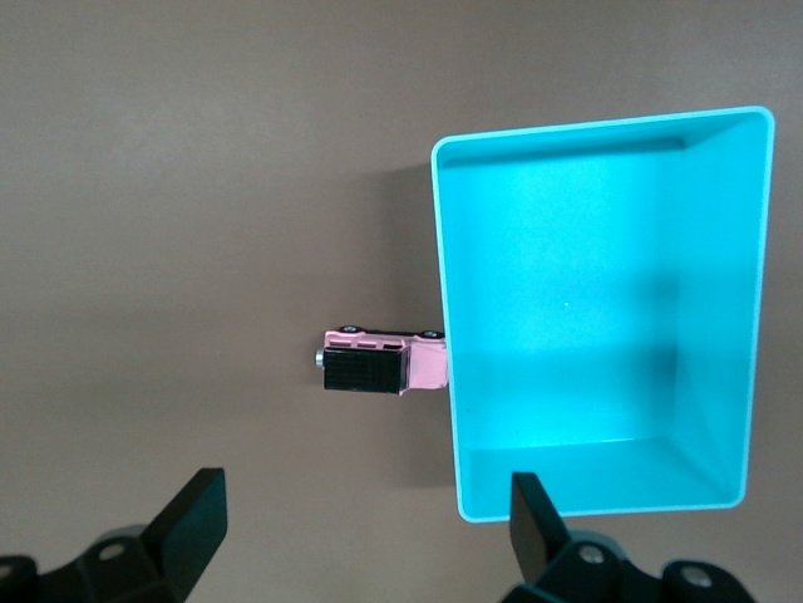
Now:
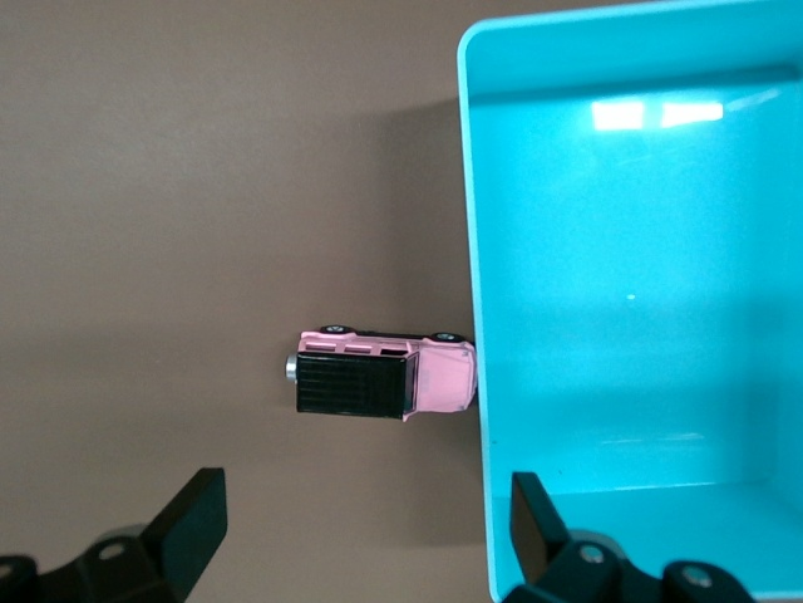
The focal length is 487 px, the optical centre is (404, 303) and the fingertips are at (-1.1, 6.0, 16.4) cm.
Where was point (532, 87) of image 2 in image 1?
[489, 155]
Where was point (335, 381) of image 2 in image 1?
[351, 367]
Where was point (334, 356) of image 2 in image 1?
[350, 350]
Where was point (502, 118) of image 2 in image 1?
[468, 177]
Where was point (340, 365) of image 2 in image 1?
[355, 357]
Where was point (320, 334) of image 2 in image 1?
[339, 333]
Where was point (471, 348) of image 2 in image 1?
[446, 343]
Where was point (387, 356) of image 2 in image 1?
[387, 349]
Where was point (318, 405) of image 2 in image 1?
[339, 384]
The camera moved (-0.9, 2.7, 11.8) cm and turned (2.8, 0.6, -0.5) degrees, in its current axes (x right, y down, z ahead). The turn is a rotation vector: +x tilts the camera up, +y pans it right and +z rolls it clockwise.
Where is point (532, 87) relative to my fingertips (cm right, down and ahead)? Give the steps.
Match in image 1: (489, 155)
Lens distortion: small
With the camera's turn undone = (489, 155) rotated by (-2.8, -0.6, 0.5) degrees = (484, 182)
Shift in y = 182 − 87 = 95 px
Pixels from centre = 182 − 303 = -121 px
Depth = (focal length × move down − pixels from centre × move ahead) ÷ shift = (487 × 2.7 − (-121) × 11.8) ÷ 95 = (1314.9 − (-1427.8)) ÷ 95 = 2742.7 ÷ 95 = 28.9 cm
Right of the camera = (x − centre x) × depth ÷ focal length = (532 − 404) × 28.9 ÷ 487 = 7.6 cm
Down from the camera = (y − centre y) × depth ÷ focal length = (87 − 303) × 28.9 ÷ 487 = -12.8 cm
From the fingertips = (right, down, depth) − fingertips = (7.6, -12.8, 28.9) − (-1.1, 6.0, 16.4) = (8.7, -18.8, 12.5) cm
Between the fingers? no
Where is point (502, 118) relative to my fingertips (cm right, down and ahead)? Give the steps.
Match in image 1: (468, 177)
Lens distortion: small
With the camera's turn undone = (468, 177) rotated by (-2.8, -0.6, 0.5) degrees = (463, 203)
Shift in y = 203 − 118 = 85 px
Pixels from centre = 203 − 303 = -100 px
Depth = (focal length × move down − pixels from centre × move ahead) ÷ shift = (487 × 2.7 − (-100) × 11.8) ÷ 85 = (1314.9 − (-1180)) ÷ 85 = 2494.9 ÷ 85 = 29.4 cm
Right of the camera = (x − centre x) × depth ÷ focal length = (502 − 404) × 29.4 ÷ 487 = 5.9 cm
Down from the camera = (y − centre y) × depth ÷ focal length = (118 − 303) × 29.4 ÷ 487 = -11.2 cm
From the fingertips = (right, down, depth) − fingertips = (5.9, -11.2, 29.4) − (-1.1, 6.0, 16.4) = (7.0, -17.2, 13.0) cm
Between the fingers? no
